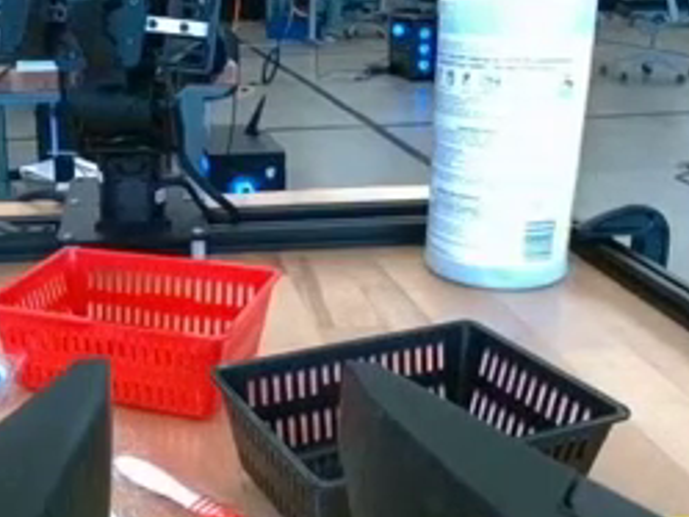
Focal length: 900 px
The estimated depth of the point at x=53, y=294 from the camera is 0.576 m.
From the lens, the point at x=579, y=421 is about 0.407 m away.
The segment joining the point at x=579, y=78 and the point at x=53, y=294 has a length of 0.397 m.
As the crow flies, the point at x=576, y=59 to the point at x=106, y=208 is 0.377 m.
